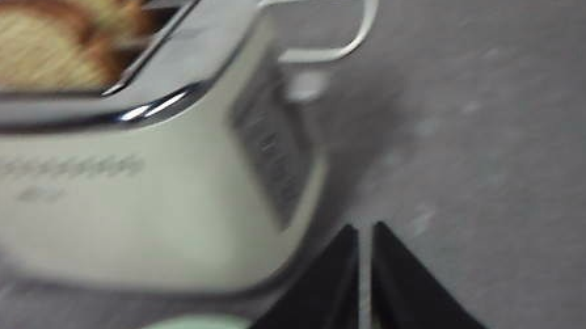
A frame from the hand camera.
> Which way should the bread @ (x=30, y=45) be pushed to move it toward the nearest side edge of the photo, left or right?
left
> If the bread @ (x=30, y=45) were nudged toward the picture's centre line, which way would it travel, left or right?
right
